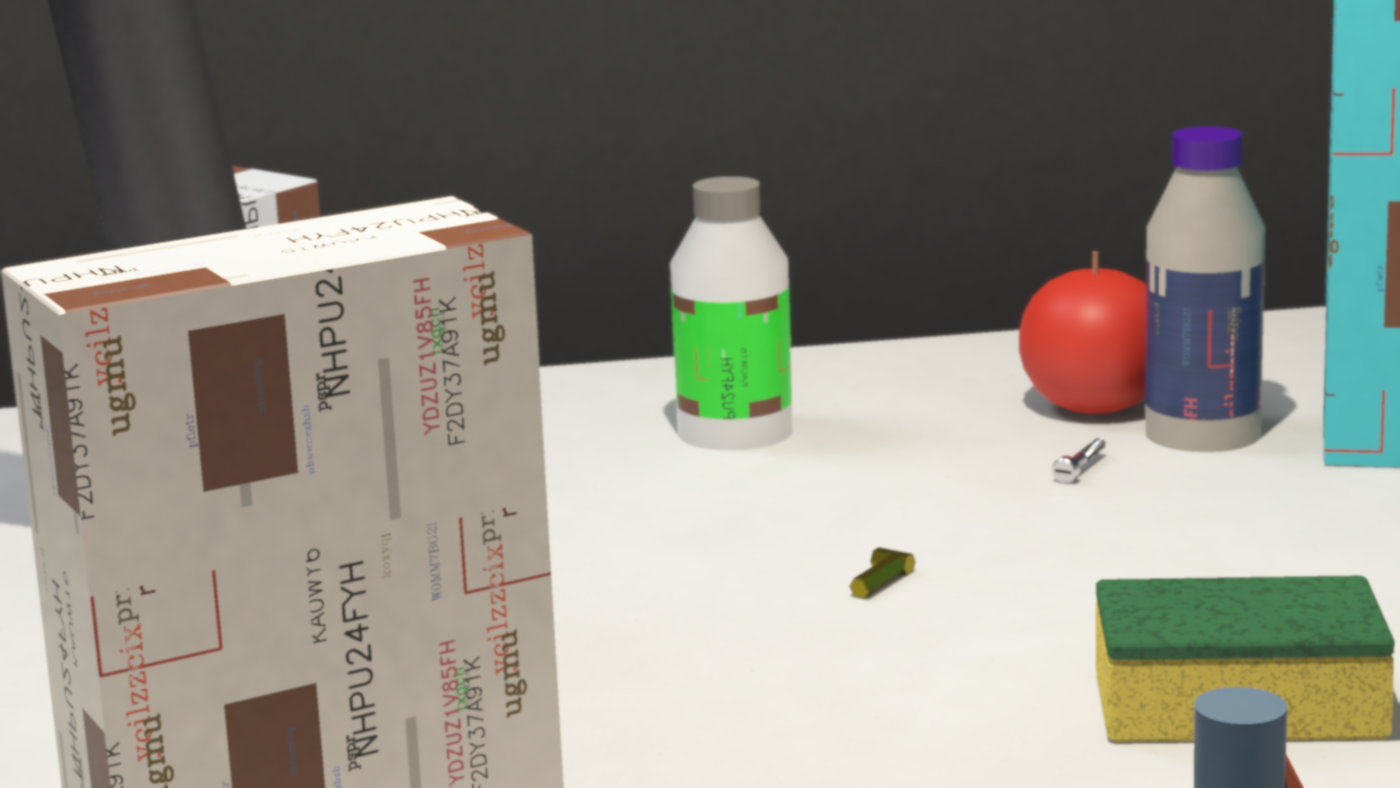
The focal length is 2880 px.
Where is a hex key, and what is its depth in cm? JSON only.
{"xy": [882, 571], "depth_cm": 114.2}
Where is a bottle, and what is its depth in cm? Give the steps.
Pixel: (1205, 300)
Edges: (1204, 451), (1206, 127)
Apparent size = √((1206 - 1204)² + (451 - 127)²) = 324 px
True size ≈ 14.4 cm
Depth = focal length × true size / apparent size = 2880 × 14.4 / 324 = 128.0 cm
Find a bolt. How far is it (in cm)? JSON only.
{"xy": [1072, 464], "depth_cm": 124.9}
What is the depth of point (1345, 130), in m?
1.22
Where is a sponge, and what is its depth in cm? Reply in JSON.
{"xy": [1243, 644], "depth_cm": 98.3}
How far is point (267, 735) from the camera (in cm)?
88.6
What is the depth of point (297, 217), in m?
1.31
